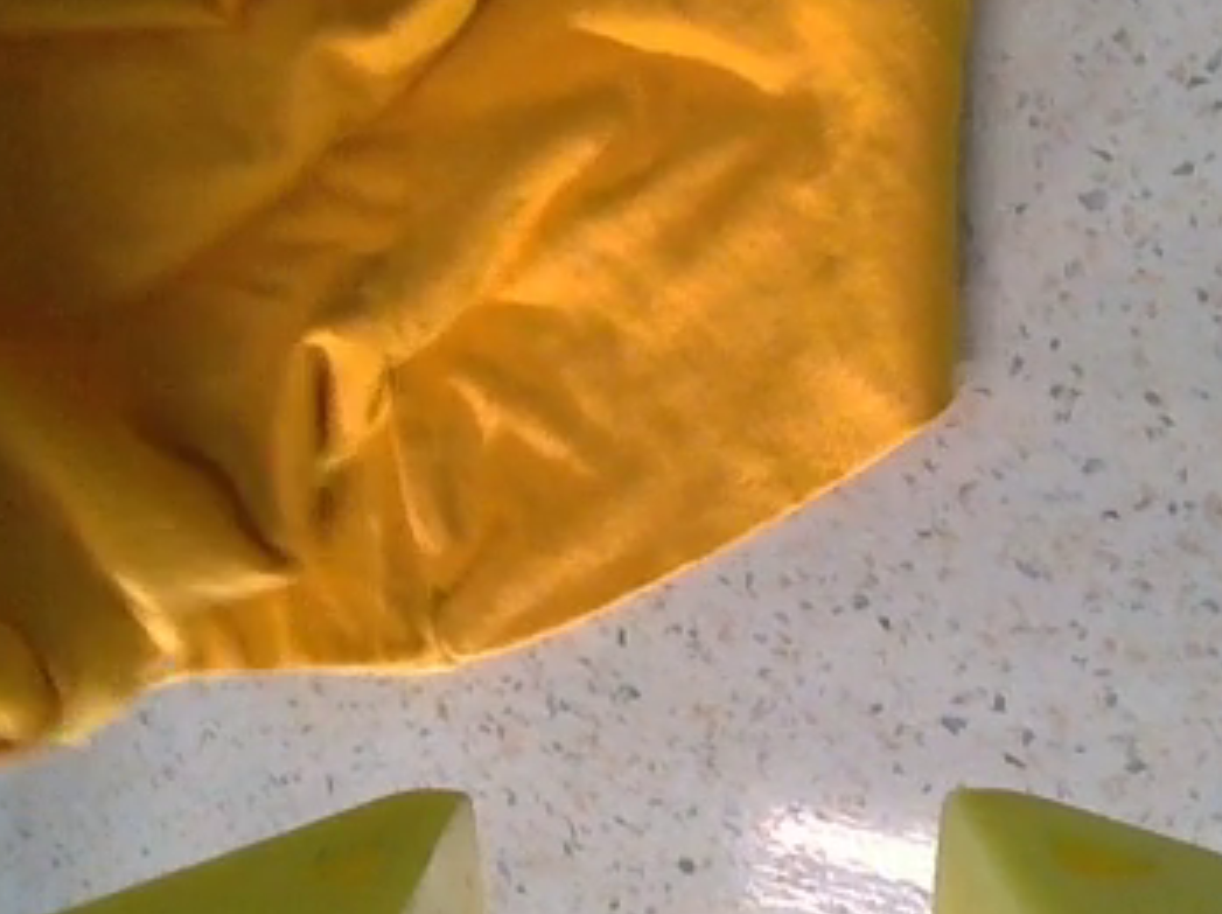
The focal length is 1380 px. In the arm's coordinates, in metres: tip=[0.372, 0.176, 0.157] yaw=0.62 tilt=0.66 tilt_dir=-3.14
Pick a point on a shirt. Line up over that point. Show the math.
Shirt: at (264, 194)
Where the gripper would land: (1194, 489)
Gap right in the picture: about -0.190 m
Gap up in the picture: about 0.049 m
Picture right, in the arm's axes = (cos(yaw), sin(yaw)) = (cos(0.62), sin(0.62)) = (0.814, 0.581)
Picture up, in the arm's axes = (-sin(yaw), cos(yaw)) = (-0.581, 0.814)
Move = gap right * picture right + gap up * picture up = -0.190 * (0.814, 0.581) + 0.049 * (-0.581, 0.814) = (-0.183, -0.071) m
Target = tip + move = (0.372, 0.176) + (-0.183, -0.071) = (0.189, 0.105) m
Length of the move = sqrt((-0.183)^2 + (-0.071)^2) = 0.196 m
Lined up to begin with (within 0.02 m)? 0.196 >= 0.02, so no
